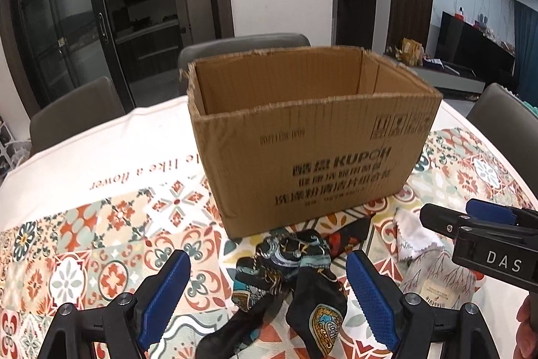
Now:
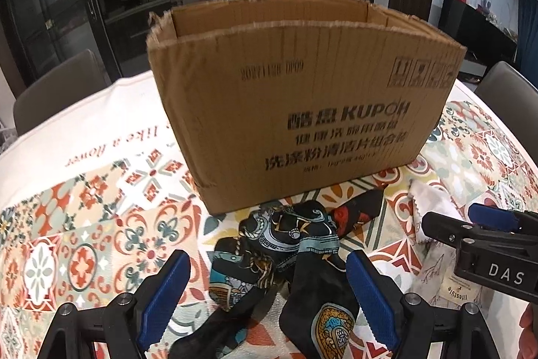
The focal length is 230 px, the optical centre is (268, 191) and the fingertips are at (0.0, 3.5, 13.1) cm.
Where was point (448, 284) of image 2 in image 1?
[425, 294]
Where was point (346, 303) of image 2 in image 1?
[336, 305]
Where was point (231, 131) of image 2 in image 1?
[251, 178]
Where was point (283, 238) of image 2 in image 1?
[288, 257]
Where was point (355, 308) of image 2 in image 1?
[344, 309]
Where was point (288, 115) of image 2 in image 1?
[293, 166]
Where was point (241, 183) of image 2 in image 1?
[256, 214]
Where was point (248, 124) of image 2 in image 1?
[264, 174]
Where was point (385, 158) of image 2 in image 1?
[373, 191]
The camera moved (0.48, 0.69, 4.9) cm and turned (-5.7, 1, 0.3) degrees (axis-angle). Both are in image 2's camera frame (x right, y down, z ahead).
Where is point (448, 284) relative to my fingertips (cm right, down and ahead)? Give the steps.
In image 1: (425, 294)
Lens distortion: too large to triangulate
Depth by eye ≈ 13.8 cm
Right of the camera ≈ 15.3 cm
Down from the camera ≈ 7.9 cm
Offset = (right, down, depth) - fingertips = (15.3, 7.9, 13.8) - (0.0, 3.5, 13.1) = (15.3, 4.4, 0.7) cm
Between the fingers? no
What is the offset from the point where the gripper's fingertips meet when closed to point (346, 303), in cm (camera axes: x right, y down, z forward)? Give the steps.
In image 1: (336, 305)
Lens distortion: too large to triangulate
Depth by eye ≈ 11.5 cm
Right of the camera ≈ 4.5 cm
Down from the camera ≈ 6.4 cm
Offset = (right, down, depth) - fingertips = (4.5, 6.4, 11.5) - (0.0, 3.5, 13.1) = (4.5, 2.9, -1.6) cm
Between the fingers? no
